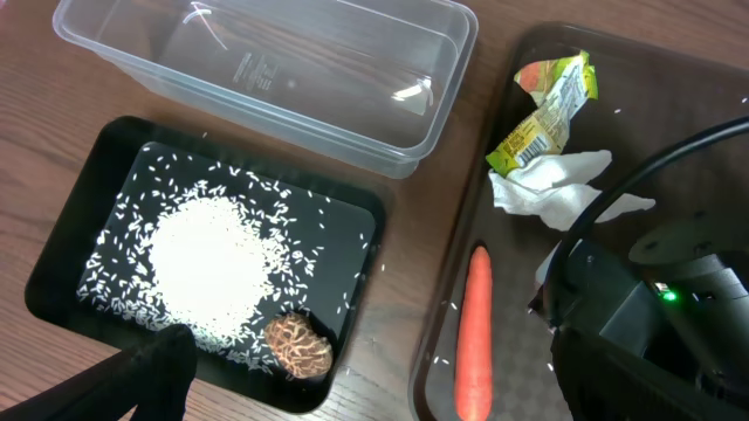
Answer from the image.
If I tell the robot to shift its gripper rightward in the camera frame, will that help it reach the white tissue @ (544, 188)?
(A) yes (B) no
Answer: A
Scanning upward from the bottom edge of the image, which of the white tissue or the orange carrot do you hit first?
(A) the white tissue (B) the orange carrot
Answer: B
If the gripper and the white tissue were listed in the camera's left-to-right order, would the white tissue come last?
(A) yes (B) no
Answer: A
